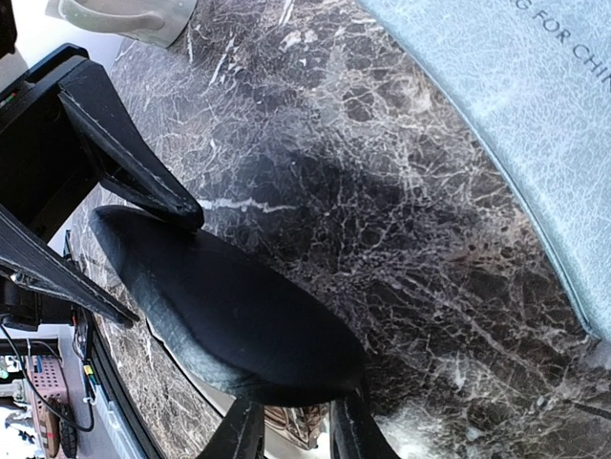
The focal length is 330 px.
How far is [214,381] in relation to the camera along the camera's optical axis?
0.06 metres

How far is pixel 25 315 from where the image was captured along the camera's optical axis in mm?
335

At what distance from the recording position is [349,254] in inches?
5.08

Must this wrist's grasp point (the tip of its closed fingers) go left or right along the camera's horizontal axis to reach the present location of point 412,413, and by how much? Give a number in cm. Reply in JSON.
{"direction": "right", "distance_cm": 4.3}

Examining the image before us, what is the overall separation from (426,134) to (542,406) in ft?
0.34

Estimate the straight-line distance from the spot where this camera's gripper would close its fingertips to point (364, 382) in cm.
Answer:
3.6

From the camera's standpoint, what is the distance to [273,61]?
17.3cm

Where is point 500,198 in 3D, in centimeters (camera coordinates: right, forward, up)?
(6.6, 9.2, 1.0)

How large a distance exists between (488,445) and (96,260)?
1.438ft

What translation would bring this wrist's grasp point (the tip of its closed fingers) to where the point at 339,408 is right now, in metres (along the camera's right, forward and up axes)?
(0.011, -0.015, 0.004)

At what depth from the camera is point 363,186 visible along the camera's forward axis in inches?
5.04

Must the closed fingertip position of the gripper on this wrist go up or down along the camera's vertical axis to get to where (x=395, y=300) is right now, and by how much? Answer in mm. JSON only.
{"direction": "up", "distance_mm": 26}

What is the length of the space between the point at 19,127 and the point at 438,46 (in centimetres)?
14.3

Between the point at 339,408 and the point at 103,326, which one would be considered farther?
the point at 103,326

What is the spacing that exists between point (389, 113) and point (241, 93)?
0.348 ft

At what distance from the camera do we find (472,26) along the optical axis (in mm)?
67

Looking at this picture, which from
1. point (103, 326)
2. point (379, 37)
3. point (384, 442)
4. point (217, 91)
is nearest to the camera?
point (384, 442)

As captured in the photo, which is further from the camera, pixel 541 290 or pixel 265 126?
pixel 265 126

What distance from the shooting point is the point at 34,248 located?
0.08 m

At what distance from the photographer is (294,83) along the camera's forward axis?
0.523ft

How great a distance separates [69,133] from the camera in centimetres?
11.5

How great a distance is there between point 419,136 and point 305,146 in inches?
2.20

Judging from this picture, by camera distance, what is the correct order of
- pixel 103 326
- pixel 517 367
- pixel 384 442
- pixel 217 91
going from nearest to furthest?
pixel 384 442 < pixel 517 367 < pixel 217 91 < pixel 103 326

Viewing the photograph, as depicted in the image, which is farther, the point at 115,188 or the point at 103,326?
the point at 103,326

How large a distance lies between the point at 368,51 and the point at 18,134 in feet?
0.49

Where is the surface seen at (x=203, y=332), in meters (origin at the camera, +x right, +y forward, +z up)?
(-0.020, 0.068, -0.022)

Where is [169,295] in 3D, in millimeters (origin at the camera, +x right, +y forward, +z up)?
(-32, 77, -16)
